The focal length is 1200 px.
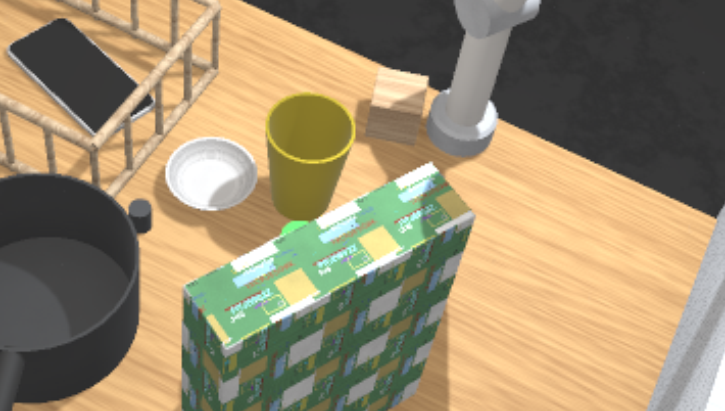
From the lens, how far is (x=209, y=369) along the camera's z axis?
805 mm

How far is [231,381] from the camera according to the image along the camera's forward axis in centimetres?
79.5

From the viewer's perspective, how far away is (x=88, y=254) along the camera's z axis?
1.097 meters

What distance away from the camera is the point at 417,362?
99.9 cm

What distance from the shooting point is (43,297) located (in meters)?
1.067

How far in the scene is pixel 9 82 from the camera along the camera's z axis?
3.946 feet

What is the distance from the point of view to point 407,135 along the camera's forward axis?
1.206m

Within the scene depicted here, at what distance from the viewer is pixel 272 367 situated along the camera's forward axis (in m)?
0.819
